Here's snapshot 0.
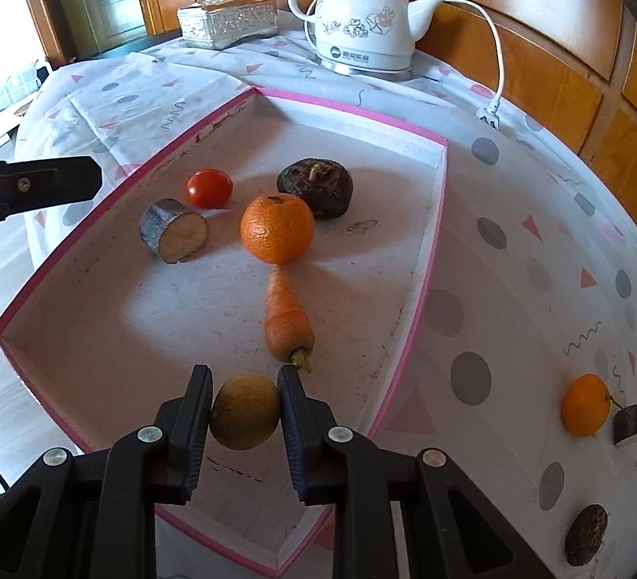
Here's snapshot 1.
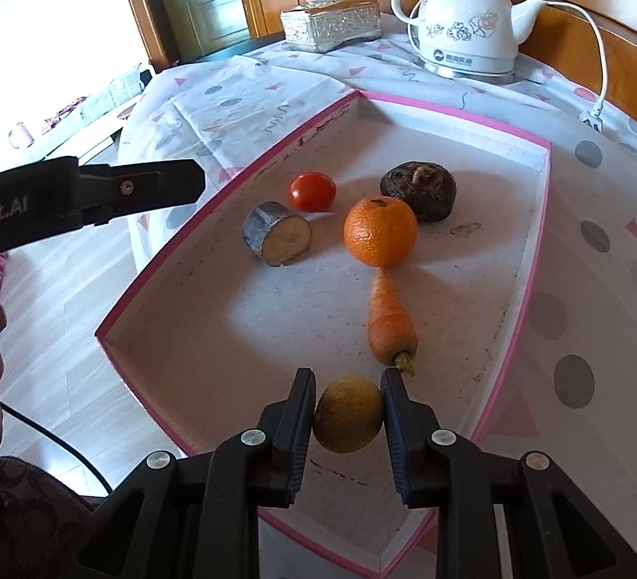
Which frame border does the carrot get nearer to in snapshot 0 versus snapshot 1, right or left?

Left

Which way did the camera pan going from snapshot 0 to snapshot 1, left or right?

Left

